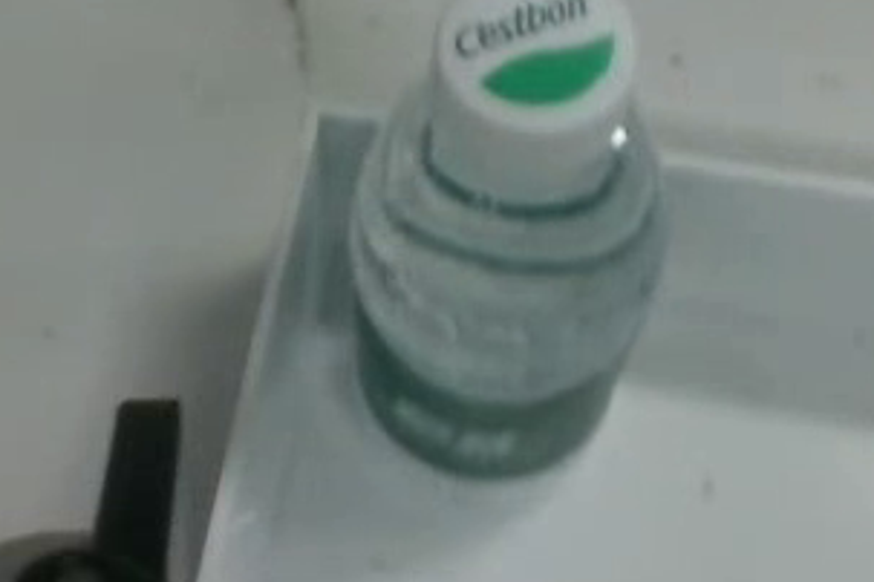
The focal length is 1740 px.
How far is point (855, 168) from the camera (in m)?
0.46
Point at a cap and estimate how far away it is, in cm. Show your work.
Pixel: (537, 41)
Opposite edges: (435, 70), (629, 96)
Size in pixels = sqrt((629 - 435)**2 + (96 - 70)**2) = 196 px
True size ~ 3.4 cm
Distance = focal length * true size / size in pixels = 1740 * 3.4 / 196 = 30.2 cm
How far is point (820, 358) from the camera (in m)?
0.44
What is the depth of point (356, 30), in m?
0.49
